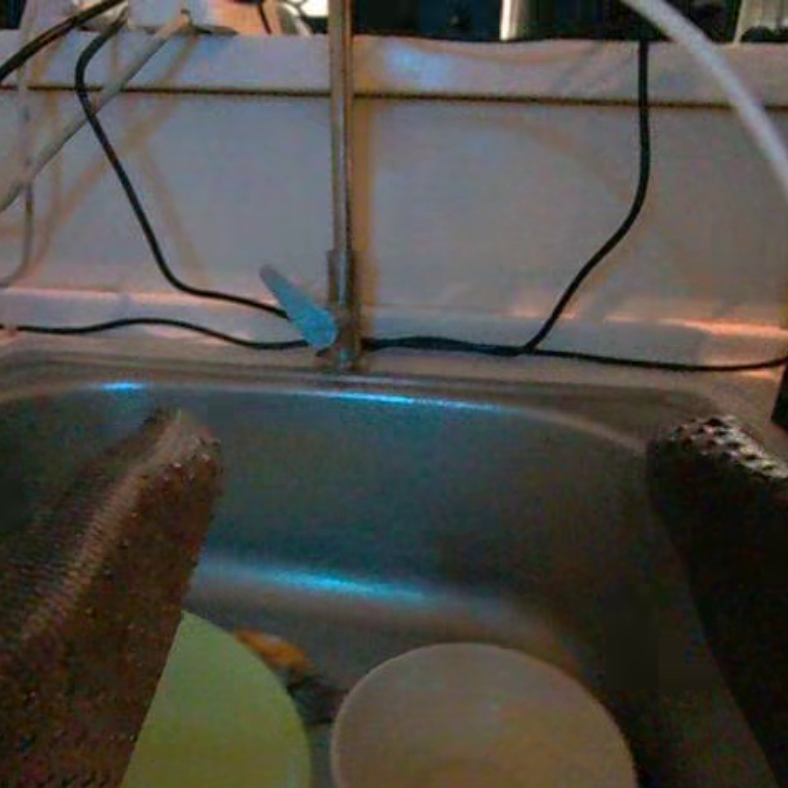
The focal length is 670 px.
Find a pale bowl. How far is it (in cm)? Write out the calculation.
Pixel: (481, 727)
Endpoints: (335, 719), (612, 719)
Size in pixels = 612 − 335 = 277 px
True size ≈ 16.2 cm
Distance = focal length × true size / size in pixels = 670 × 16.2 / 277 = 39.2 cm
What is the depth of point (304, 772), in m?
0.373
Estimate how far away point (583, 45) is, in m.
0.445
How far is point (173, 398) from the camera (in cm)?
49.3
